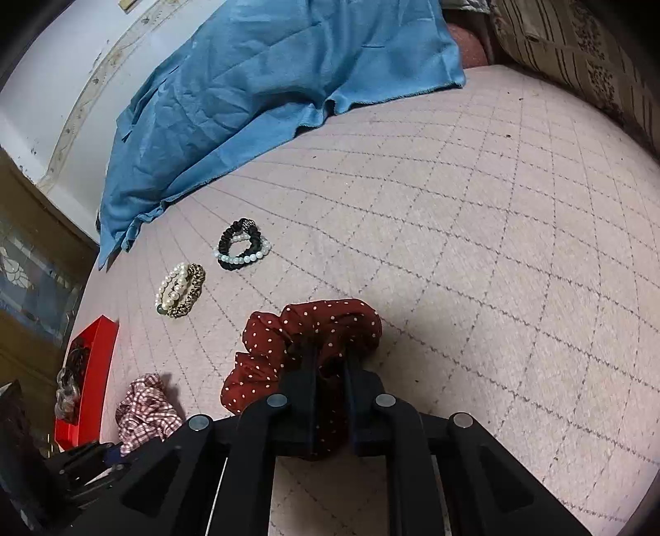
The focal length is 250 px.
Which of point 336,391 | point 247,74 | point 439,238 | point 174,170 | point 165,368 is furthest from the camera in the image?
point 174,170

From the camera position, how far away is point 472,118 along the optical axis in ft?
0.63

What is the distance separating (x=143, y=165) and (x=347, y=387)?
1.987ft

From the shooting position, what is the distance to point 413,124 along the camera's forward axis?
22.6cm

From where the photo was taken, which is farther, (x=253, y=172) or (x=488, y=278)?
(x=253, y=172)

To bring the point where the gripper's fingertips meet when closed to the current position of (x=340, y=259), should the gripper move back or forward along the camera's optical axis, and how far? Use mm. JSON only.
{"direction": "forward", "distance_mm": 44}

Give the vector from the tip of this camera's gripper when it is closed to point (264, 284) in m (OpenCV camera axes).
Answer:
(-0.049, -0.036, 0.066)

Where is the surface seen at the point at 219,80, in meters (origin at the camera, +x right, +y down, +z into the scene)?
(-0.183, -0.351, 0.302)

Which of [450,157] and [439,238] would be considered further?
[450,157]

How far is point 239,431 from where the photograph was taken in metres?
0.06

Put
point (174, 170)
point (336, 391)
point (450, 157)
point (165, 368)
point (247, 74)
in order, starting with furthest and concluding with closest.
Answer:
point (174, 170), point (247, 74), point (165, 368), point (450, 157), point (336, 391)

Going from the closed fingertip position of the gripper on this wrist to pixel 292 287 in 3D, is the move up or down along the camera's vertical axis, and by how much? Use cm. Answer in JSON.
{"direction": "up", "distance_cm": 3.4}

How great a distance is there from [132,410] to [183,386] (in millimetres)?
55

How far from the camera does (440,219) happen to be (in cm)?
15.2

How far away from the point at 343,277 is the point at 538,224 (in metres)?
0.14

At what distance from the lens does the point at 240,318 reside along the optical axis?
0.616 ft

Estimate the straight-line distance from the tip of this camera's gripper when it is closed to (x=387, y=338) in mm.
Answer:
33

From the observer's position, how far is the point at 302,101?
0.36 metres

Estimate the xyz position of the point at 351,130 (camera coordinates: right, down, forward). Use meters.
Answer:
(0.032, -0.192, 0.274)

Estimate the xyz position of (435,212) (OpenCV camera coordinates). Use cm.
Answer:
(7.5, -4.8, 15.6)

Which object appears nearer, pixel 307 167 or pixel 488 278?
pixel 488 278

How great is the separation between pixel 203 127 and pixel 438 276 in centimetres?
47.1

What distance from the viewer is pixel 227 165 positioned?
39.7 centimetres

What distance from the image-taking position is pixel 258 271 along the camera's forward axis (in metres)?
0.21

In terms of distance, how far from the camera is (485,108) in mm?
193

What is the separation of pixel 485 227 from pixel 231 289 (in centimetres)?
20.3

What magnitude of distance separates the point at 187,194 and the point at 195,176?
0.04 m
